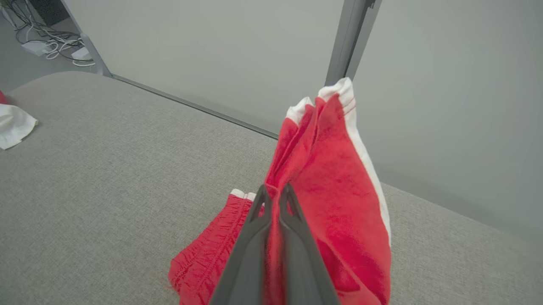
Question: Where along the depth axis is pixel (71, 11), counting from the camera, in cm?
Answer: 73.1 cm

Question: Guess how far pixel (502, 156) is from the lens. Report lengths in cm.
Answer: 39.6 cm

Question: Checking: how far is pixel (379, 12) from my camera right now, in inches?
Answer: 13.6 in

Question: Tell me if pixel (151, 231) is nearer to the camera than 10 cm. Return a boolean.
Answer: False

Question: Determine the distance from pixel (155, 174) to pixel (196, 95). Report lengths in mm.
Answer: 600 mm

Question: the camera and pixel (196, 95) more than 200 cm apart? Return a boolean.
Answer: False

